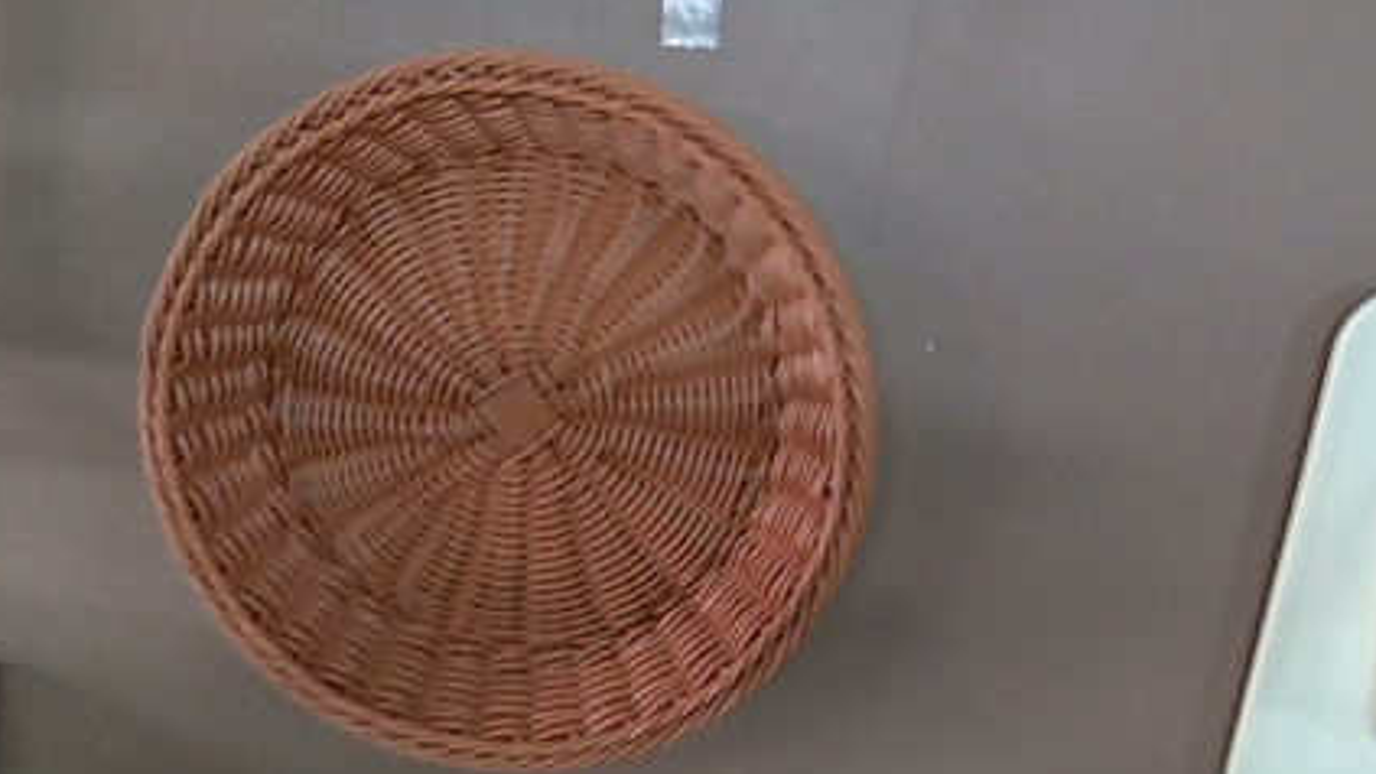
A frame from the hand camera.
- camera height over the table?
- 552 mm
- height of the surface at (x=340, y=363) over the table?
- 15 mm
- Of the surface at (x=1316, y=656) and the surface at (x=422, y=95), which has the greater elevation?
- the surface at (x=422, y=95)
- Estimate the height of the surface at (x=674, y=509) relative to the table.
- 16 mm
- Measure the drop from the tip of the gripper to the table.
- 398 mm
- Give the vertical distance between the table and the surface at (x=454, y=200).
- 15 mm
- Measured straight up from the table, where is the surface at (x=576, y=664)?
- 22 mm
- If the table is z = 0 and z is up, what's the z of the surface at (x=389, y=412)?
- 15 mm
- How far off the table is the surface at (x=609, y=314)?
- 15 mm
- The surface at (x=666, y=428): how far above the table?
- 15 mm
